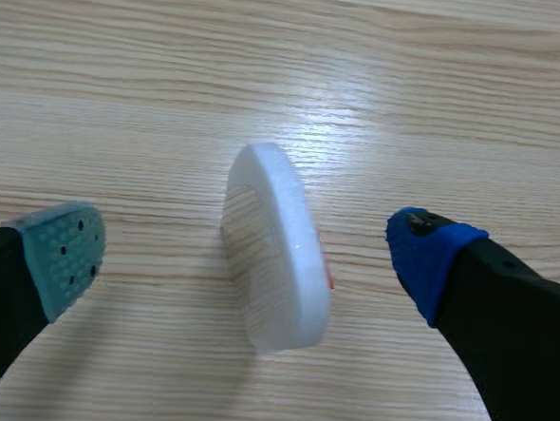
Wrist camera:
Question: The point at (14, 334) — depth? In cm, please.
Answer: 8.5 cm

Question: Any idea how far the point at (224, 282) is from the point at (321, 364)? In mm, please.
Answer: 60 mm

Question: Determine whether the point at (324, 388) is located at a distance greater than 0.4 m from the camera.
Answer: no

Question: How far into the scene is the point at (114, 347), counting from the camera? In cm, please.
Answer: 16.4 cm

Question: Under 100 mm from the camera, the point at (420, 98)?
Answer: no

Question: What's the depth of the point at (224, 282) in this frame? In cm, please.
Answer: 17.8 cm

